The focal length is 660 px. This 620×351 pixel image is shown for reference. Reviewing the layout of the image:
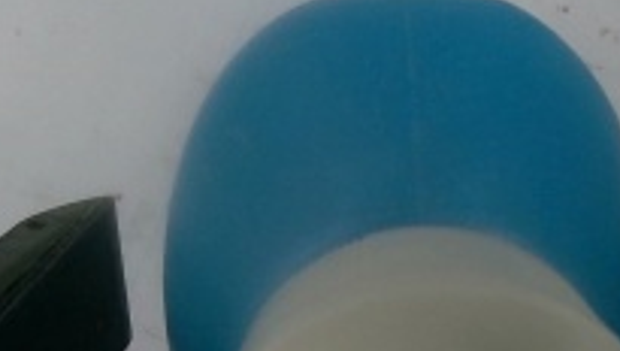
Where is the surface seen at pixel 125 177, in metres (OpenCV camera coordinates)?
(-0.066, 0.001, 0.242)

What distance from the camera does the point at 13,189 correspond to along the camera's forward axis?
24.3 centimetres

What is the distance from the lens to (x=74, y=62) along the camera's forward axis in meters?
0.232

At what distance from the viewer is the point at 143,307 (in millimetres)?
255

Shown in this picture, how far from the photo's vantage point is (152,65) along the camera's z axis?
232mm

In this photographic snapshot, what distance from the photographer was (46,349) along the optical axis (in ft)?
0.259

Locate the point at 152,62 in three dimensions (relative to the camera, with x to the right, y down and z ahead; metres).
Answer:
(-0.054, -0.039, 0.232)

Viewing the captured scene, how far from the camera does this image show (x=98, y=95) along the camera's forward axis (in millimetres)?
235

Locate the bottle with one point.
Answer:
[406,167]

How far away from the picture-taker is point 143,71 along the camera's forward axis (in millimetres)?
233

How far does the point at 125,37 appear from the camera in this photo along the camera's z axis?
0.230 m
